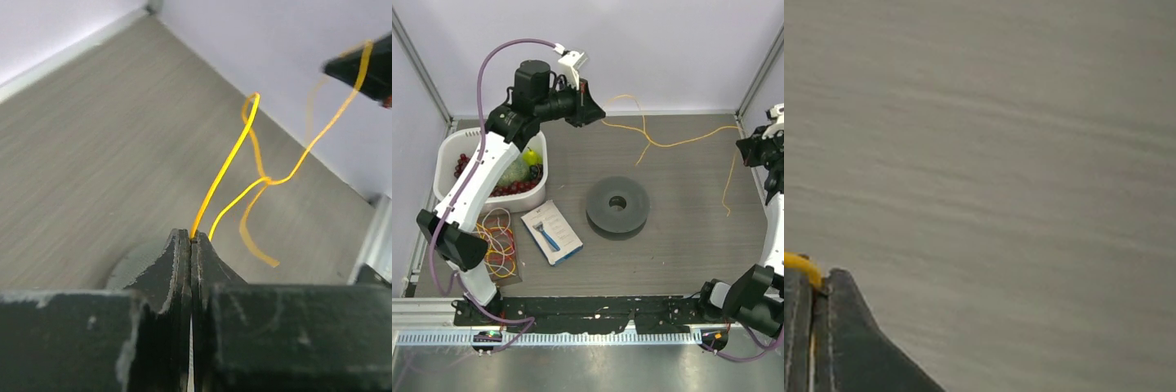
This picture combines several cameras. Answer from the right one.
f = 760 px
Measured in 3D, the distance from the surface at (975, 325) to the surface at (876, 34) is 20.6 centimetres.
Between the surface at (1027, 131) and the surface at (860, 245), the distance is 13.1 centimetres.
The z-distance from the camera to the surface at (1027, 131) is 49.5 centimetres.
